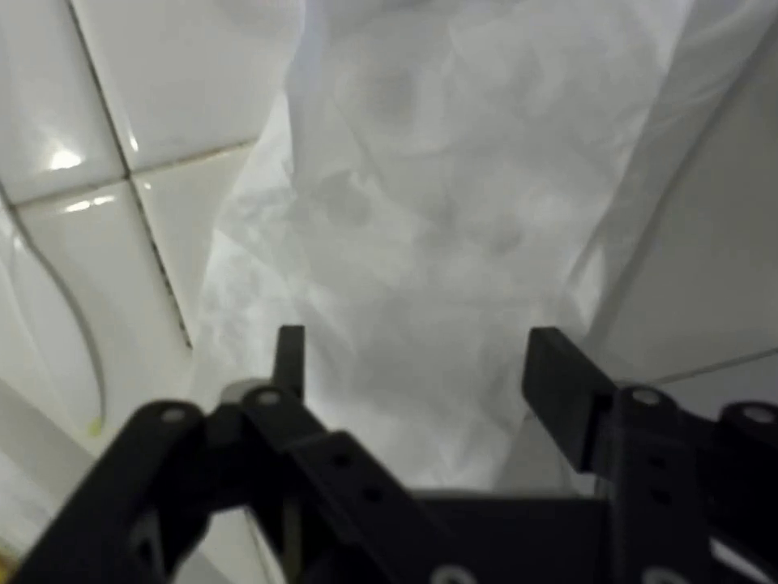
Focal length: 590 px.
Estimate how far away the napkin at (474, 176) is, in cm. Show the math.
Physical size ≈ 11.5 cm
Endpoints: (290, 66), (624, 266)
Apparent size = √((624 - 290)² + (266 - 66)²) = 389 px
Distance = focal length × physical size / apparent size = 590 × 11.5 / 389 = 17.4 cm
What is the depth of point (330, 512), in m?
0.085
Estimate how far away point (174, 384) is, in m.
0.193
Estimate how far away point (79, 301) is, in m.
0.183
